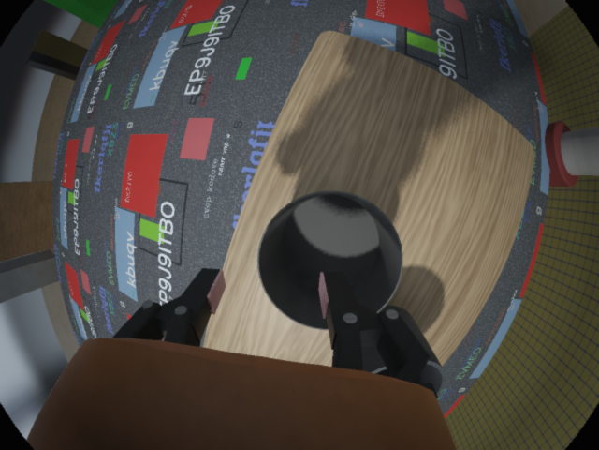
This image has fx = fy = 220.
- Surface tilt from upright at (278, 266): 0 degrees
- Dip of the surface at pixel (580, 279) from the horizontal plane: 90 degrees
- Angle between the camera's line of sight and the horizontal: 79 degrees
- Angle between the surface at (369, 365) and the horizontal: 90 degrees
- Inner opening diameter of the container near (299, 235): 9 cm
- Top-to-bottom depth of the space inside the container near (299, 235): 6 cm
